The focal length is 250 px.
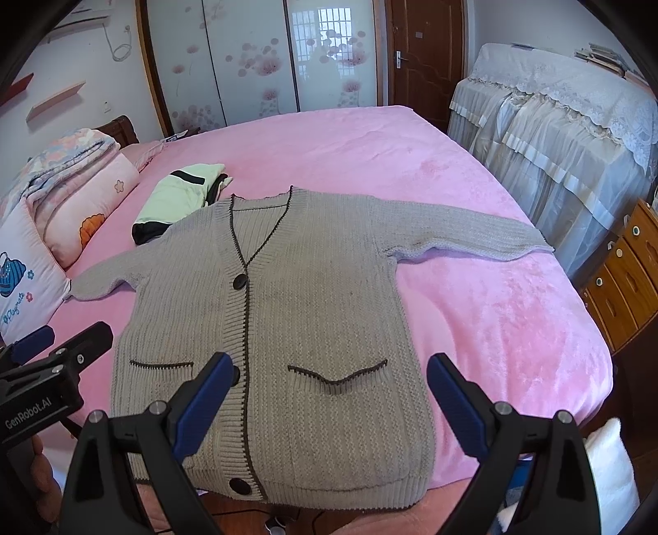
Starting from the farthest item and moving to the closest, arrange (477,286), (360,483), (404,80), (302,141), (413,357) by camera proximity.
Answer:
(404,80)
(302,141)
(477,286)
(413,357)
(360,483)

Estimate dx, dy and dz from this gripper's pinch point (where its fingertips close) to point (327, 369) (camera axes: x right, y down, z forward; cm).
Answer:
(-0.4, 7.0, 17.2)

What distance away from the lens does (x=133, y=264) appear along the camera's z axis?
488 mm

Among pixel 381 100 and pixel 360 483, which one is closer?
pixel 360 483

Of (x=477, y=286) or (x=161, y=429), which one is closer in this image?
(x=161, y=429)

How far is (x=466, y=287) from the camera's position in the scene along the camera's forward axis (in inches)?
14.52

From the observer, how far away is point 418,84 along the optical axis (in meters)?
1.986

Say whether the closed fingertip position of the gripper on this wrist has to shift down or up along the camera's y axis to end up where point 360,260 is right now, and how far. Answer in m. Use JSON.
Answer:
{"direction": "up", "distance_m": 0.075}

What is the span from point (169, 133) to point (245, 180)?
6.916 ft

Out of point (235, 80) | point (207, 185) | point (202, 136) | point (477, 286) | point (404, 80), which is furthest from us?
point (404, 80)

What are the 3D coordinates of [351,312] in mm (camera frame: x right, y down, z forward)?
(31, 41, 358)

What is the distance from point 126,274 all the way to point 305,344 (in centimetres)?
44.2

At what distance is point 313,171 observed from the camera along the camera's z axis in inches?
26.75

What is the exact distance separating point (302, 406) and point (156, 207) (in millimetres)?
680

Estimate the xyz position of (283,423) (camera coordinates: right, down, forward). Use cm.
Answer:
(-5.4, 16.4, 26.1)

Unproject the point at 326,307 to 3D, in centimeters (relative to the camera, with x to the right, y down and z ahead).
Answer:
(-0.4, 3.4, 36.8)

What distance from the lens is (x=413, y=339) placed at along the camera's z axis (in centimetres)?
32.4

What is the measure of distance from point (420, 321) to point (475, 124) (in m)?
1.572

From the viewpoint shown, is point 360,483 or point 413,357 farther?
point 413,357

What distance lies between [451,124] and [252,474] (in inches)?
88.33

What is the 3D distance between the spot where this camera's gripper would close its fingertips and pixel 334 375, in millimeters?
183

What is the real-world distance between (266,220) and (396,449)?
0.481 metres

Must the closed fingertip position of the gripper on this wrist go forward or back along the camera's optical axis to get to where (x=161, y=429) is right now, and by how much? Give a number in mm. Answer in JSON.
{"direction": "back", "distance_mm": 73}

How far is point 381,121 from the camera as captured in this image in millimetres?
1023

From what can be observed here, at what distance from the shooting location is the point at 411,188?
0.568 metres

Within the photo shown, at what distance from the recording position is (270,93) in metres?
1.668

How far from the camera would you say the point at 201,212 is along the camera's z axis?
549 mm
